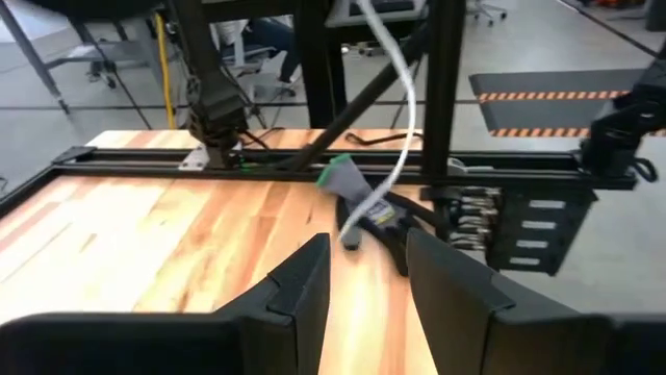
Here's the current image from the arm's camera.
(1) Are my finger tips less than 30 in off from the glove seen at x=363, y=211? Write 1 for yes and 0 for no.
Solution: 1
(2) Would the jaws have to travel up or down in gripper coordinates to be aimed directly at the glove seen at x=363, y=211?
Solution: down
